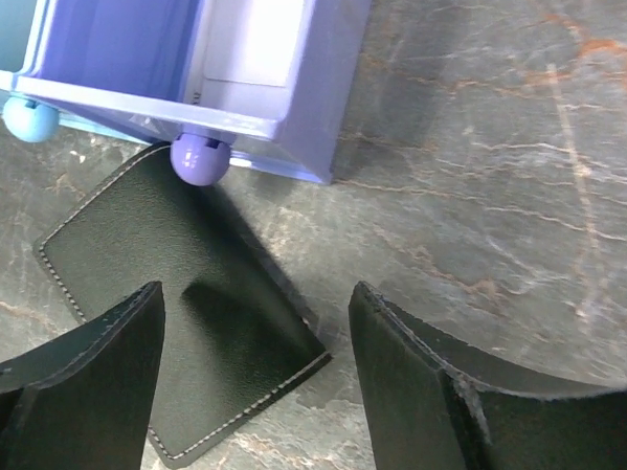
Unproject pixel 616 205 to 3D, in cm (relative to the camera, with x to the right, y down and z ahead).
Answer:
(9.2, -0.9, 14.9)

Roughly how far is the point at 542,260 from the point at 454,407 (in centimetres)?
9.8

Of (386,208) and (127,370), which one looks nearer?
(127,370)

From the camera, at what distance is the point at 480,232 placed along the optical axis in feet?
0.516

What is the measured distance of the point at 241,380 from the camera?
0.153 metres

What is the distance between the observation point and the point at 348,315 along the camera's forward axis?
166mm

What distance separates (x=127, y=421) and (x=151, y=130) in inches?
3.30

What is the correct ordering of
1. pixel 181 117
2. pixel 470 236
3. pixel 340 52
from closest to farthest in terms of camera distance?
pixel 181 117, pixel 340 52, pixel 470 236

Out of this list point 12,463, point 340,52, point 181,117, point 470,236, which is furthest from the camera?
point 470,236

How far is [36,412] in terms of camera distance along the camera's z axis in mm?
59

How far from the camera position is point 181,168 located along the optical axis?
0.452ft

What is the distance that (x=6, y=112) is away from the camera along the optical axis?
15.3 cm

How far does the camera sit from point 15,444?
0.054 m

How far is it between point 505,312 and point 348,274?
5.2 cm

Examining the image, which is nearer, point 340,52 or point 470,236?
point 340,52

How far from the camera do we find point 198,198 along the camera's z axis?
0.166m

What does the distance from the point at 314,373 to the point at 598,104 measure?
12.4 centimetres

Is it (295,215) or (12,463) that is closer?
(12,463)

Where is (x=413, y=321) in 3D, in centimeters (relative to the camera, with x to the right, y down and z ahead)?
(2.3, 2.0, 10.9)

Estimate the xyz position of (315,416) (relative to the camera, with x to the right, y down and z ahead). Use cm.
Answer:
(0.0, 6.7, 16.8)

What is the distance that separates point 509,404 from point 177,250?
0.419 feet

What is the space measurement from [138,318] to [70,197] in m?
0.118

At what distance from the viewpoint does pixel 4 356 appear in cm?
20.4
